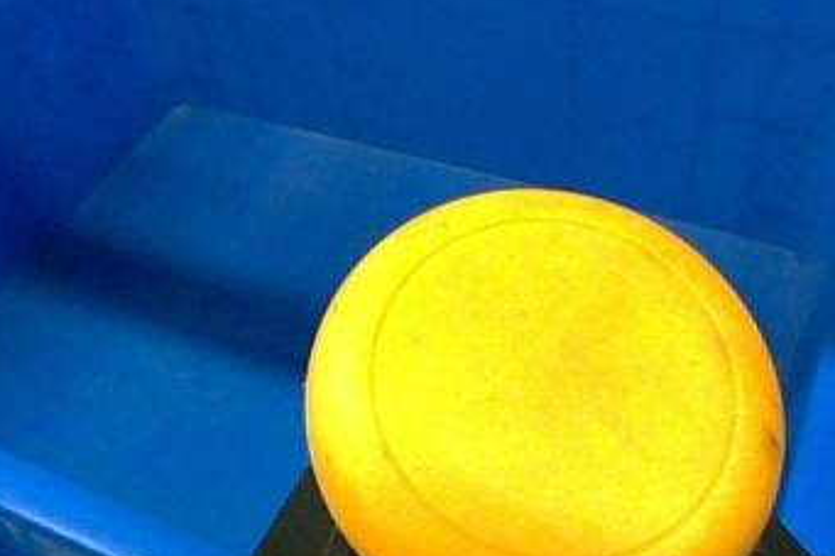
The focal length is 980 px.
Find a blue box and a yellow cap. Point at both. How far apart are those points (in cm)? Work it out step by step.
Blue box: pixel (11, 265), depth ≈ 54.2 cm
Yellow cap: pixel (544, 400), depth ≈ 7.1 cm
Offset across the image ≈ 23.7 cm
Depth offset = 54.2 - 7.1 = 47.1 cm
Distance = sqrt(offset across the image^2 + depth offset^2) = sqrt(23.7^2 + 47.1^2) = 52.7 cm
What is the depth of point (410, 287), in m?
0.08
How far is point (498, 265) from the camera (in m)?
0.08
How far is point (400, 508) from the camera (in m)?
0.07
